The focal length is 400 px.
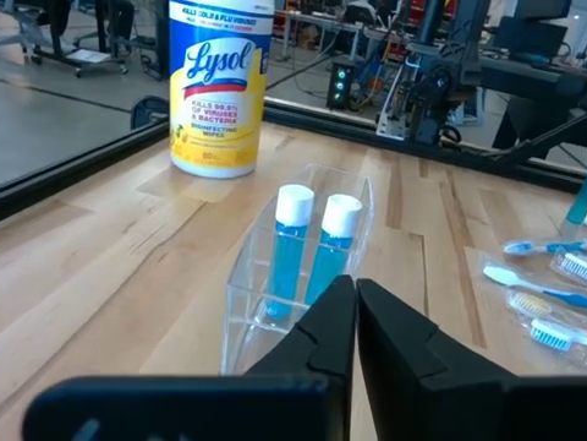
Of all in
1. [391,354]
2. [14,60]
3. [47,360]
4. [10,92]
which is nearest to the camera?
[391,354]

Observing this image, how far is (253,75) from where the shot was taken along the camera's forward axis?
429mm

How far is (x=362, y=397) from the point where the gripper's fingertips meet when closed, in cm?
15.6

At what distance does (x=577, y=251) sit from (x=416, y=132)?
314 millimetres

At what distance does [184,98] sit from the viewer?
43.2 cm

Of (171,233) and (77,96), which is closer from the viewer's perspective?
(171,233)

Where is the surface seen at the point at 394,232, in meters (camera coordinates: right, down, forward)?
(0.110, 0.013, 0.424)

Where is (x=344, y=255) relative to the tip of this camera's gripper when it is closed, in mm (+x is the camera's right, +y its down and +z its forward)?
(16, 2, 145)

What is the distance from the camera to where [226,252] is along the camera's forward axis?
347 millimetres

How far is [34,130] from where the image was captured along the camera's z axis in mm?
2659

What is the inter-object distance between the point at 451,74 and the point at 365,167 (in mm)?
197

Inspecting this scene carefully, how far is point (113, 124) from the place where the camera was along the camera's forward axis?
294.5cm

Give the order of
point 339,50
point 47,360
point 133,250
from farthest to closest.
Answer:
point 339,50 > point 133,250 > point 47,360

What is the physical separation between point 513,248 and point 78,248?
412 mm

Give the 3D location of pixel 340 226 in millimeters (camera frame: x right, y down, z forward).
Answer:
(30, 4, 247)

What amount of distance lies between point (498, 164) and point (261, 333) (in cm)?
54.7

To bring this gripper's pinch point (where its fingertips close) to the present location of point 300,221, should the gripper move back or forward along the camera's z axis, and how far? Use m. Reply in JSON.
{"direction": "forward", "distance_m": 0.144}

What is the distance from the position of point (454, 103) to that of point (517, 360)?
1.527 feet

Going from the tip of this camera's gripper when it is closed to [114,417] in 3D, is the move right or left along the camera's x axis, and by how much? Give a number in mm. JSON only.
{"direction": "left", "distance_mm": 34}

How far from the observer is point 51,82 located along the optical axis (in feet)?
11.750

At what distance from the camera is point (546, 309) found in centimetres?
30.8

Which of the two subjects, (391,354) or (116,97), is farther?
(116,97)

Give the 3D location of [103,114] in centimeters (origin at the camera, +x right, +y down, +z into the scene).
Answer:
(-143.5, -80.1, 308.9)

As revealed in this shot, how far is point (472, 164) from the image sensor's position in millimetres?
648

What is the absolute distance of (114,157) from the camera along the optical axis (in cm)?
46.9

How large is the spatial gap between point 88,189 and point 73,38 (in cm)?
462.2

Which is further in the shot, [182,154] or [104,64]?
[104,64]
